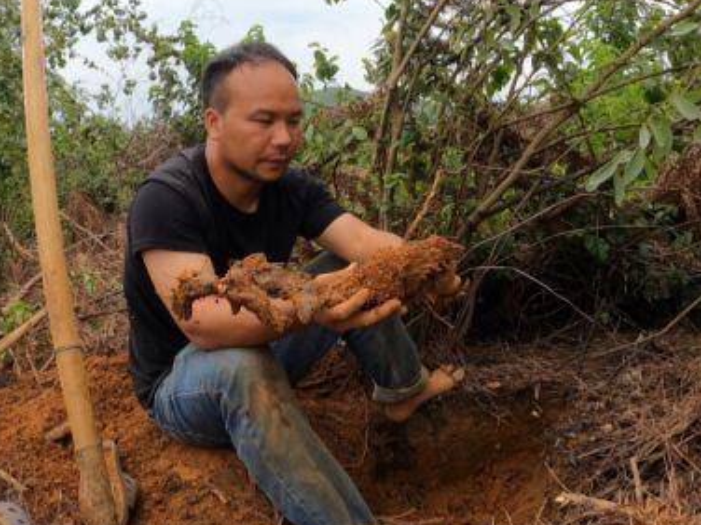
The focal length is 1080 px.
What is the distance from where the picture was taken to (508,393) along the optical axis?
3.52 metres

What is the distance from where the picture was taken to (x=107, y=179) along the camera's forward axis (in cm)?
626

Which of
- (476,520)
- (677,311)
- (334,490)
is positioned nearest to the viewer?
(334,490)

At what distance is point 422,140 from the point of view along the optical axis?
3714mm

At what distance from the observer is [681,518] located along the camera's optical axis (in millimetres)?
2380

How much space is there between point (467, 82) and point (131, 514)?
178 centimetres

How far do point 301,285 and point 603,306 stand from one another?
1.81 metres

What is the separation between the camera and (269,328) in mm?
2571

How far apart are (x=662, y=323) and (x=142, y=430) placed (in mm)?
1937

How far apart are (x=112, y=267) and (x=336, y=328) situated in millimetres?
2550

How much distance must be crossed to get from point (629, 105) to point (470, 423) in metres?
1.45

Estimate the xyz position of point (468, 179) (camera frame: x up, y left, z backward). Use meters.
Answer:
(0.28, -0.40, -3.67)

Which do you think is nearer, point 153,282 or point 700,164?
point 153,282

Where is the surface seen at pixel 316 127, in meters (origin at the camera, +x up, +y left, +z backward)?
(0.49, 0.12, -3.91)

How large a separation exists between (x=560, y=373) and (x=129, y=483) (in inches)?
56.7

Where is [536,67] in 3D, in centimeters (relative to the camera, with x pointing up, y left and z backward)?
(63, -60, -349)

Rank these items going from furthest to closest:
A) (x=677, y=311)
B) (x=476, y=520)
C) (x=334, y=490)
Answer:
(x=677, y=311), (x=476, y=520), (x=334, y=490)

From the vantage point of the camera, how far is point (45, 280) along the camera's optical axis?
8.56ft

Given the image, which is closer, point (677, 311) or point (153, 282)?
point (153, 282)

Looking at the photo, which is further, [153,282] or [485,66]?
[485,66]

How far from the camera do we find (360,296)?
2463 mm

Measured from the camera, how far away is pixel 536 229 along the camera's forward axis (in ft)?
12.6

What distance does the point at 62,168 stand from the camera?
630 cm
